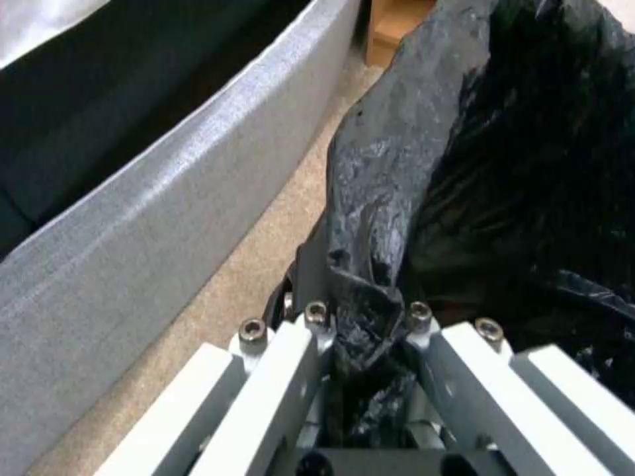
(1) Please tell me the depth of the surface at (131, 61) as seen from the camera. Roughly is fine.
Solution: Somewhere near 304 millimetres.
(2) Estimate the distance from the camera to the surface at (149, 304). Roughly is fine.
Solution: About 399 millimetres from the camera.
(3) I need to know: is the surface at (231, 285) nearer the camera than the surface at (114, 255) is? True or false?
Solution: False
